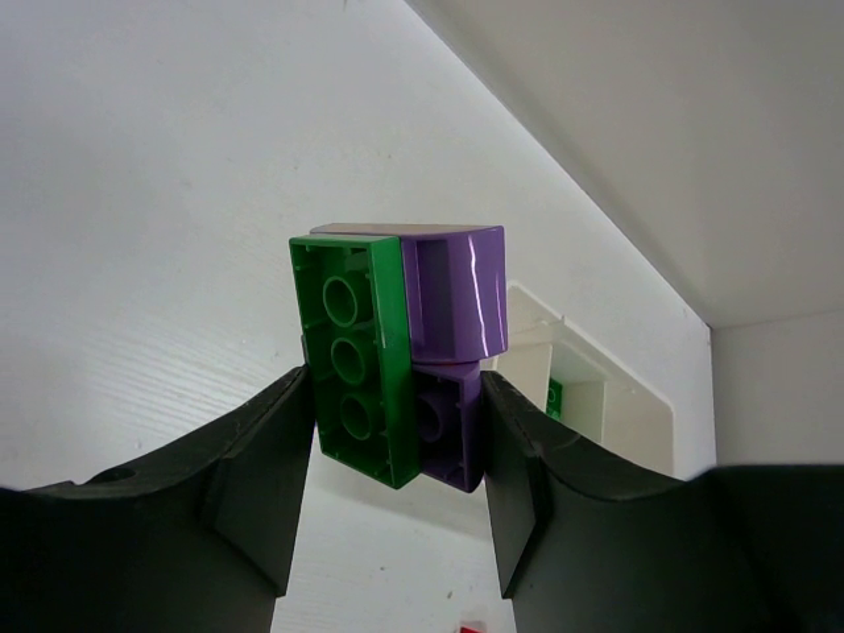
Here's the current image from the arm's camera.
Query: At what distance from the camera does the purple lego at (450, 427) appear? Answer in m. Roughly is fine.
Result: about 0.13 meters
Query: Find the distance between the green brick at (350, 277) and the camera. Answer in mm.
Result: about 121 millimeters
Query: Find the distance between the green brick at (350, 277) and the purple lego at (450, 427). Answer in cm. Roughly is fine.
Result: about 4 centimeters
